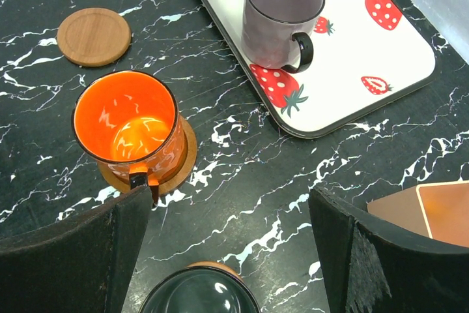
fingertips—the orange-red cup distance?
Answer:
20.5 centimeters.
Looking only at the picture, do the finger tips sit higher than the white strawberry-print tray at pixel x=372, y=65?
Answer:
No.
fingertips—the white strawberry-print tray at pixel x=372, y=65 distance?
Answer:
34.0 centimeters.
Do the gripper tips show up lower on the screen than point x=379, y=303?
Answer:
No.
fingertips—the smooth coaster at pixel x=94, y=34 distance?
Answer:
33.4 centimeters.
